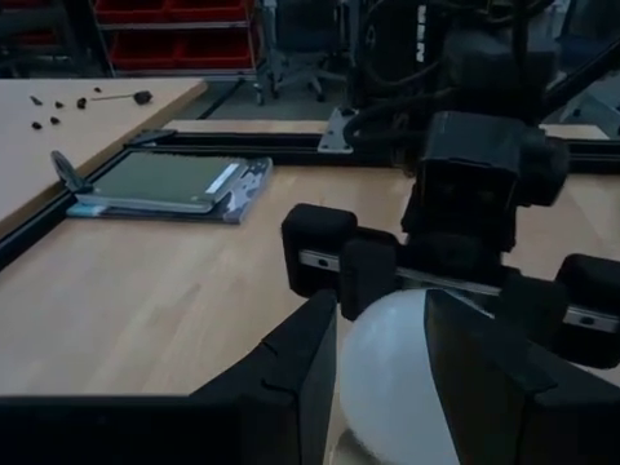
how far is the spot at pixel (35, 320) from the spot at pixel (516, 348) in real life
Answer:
0.40m
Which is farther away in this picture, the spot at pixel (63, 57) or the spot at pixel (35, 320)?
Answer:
The spot at pixel (63, 57)
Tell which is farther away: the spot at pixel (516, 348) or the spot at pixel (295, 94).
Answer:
The spot at pixel (295, 94)
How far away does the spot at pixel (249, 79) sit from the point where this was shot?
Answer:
3.33m
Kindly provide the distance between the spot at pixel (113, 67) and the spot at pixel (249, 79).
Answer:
1.10m
